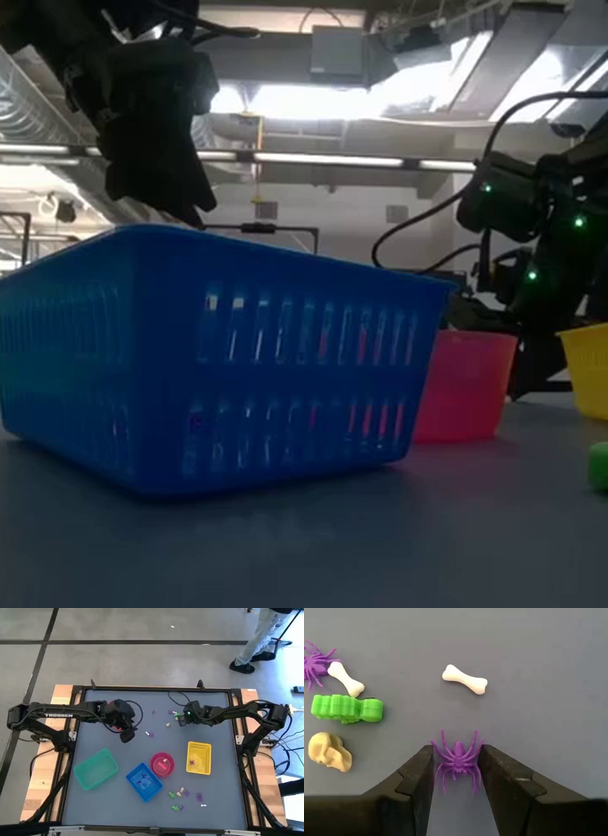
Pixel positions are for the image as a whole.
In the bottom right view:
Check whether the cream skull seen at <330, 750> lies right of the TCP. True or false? false
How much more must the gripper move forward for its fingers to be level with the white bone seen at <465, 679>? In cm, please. Estimated 1.2cm.
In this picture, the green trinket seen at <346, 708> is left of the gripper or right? Easy: left.
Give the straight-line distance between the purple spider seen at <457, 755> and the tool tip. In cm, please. The gap is 0.6cm.
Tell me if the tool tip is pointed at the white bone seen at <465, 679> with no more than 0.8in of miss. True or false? false
